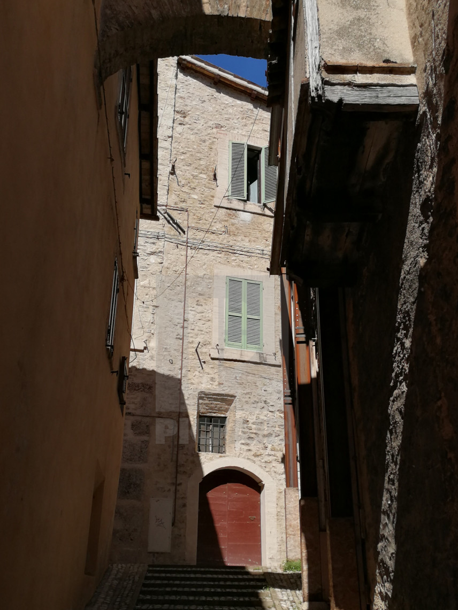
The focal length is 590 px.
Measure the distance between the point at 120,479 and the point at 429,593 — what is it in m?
8.77

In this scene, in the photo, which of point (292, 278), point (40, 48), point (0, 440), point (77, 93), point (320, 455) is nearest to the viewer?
point (0, 440)

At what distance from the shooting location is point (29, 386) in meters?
3.45

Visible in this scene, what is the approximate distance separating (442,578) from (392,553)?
0.88 metres

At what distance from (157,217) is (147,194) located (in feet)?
2.10

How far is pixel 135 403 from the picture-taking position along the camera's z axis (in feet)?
38.8

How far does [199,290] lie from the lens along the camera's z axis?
43.3 feet

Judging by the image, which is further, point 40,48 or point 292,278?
point 292,278

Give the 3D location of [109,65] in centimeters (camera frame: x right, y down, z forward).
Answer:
(-113, -226, 572)

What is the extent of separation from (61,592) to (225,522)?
743cm

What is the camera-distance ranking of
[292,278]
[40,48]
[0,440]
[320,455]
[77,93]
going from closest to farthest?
[0,440]
[40,48]
[77,93]
[292,278]
[320,455]

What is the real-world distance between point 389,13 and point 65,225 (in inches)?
104

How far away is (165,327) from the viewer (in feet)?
41.4

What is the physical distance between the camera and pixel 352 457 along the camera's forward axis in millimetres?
5002

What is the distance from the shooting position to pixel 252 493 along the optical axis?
1205 cm

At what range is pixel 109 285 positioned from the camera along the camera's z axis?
23.3 ft

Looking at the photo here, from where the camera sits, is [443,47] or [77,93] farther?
[77,93]

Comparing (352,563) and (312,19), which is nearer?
(312,19)

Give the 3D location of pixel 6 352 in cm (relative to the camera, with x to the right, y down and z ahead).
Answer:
(-111, 23, 292)

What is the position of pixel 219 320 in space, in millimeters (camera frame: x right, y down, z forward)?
(-206, 345, 12934)

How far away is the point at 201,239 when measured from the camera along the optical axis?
1372cm

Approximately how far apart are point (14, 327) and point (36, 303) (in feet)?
1.61

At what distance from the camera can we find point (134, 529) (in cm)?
1080
